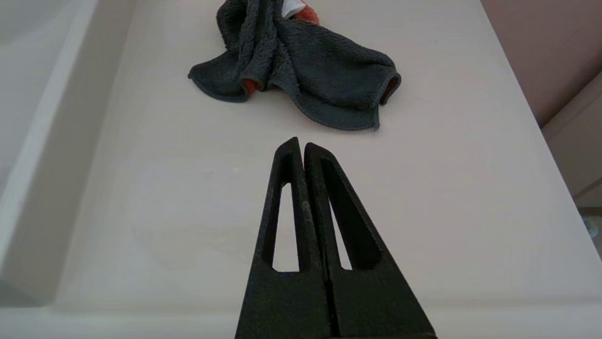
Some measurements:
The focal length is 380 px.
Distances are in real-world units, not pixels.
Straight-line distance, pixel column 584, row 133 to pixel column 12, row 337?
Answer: The Euclidean distance from pixel column 584, row 133 to pixel column 12, row 337 measures 82.5cm.
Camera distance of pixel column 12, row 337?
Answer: From where the picture was taken, pixel column 12, row 337 is about 22.8cm away.
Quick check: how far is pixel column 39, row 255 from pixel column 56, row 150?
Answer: Taking depth into account, pixel column 39, row 255 and pixel column 56, row 150 are 7.0cm apart.
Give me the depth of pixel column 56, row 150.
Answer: From the lens, pixel column 56, row 150 is about 24.9cm away.
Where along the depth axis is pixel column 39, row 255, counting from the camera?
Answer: Pixel column 39, row 255 has a depth from the camera of 23.0cm.
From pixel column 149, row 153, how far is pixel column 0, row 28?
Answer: A string stretched from pixel column 149, row 153 to pixel column 0, row 28 would measure 27.0cm.
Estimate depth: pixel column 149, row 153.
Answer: Pixel column 149, row 153 appears at a camera distance of 30.4cm.
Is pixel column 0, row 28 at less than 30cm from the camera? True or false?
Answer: false
